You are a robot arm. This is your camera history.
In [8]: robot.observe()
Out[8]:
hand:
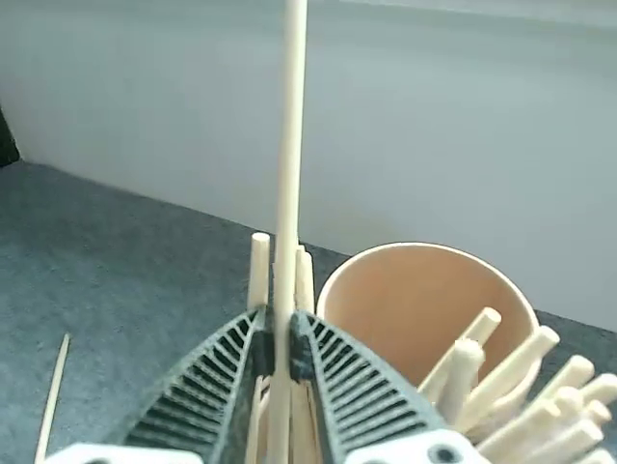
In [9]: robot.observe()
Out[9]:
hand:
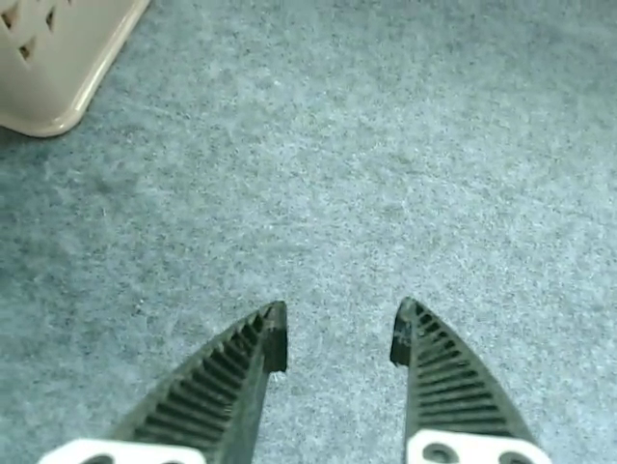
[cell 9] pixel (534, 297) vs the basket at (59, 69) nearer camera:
the basket at (59, 69)
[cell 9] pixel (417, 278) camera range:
22.6 cm
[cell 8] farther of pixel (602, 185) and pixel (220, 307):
pixel (220, 307)
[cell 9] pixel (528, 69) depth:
29.7 cm
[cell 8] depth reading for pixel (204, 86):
45.5 cm
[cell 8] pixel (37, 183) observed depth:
66.5 cm
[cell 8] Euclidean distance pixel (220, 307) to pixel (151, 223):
20.0 cm
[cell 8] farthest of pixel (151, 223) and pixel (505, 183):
pixel (151, 223)
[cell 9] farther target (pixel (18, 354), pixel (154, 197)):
pixel (154, 197)
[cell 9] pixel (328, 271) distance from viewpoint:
21.6 cm
